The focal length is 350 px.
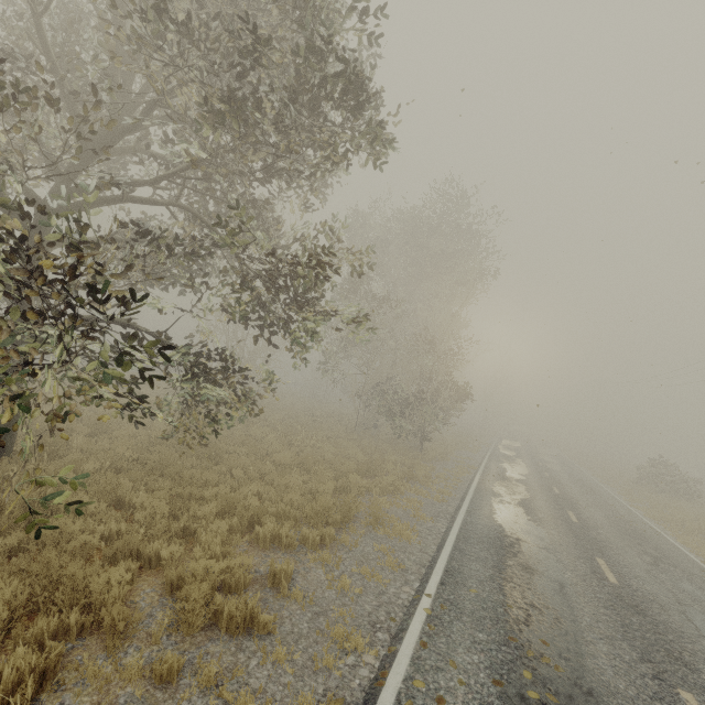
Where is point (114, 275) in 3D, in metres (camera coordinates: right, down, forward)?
(-3.18, -1.02, 4.70)

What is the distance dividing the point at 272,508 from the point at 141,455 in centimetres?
439

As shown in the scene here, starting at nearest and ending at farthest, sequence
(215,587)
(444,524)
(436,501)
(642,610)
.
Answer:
(215,587)
(642,610)
(444,524)
(436,501)

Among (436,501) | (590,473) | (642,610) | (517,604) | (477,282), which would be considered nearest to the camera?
(517,604)

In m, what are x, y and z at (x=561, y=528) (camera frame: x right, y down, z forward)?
(6.86, 5.77, 11.58)

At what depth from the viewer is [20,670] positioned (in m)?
3.27

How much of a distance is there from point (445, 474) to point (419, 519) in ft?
23.3

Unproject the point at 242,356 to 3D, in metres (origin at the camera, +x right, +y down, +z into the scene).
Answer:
(-7.90, 0.28, 25.41)

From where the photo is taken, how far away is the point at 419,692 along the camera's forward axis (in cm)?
417

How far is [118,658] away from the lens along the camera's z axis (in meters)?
3.96

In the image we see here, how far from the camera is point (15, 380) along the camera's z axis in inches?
135

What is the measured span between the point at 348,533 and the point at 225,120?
873cm

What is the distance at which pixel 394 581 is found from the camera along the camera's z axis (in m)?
6.76

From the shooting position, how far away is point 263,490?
9758 mm

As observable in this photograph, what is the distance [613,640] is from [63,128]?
1173 cm

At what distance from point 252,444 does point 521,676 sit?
10.7 meters

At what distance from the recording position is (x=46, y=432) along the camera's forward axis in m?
10.2

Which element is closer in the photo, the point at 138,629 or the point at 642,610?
the point at 138,629

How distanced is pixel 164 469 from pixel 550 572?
32.4 ft

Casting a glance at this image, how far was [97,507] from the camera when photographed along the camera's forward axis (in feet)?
21.8

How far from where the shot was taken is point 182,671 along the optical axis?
156 inches

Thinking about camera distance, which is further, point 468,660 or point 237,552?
point 237,552

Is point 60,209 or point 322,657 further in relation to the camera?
point 60,209
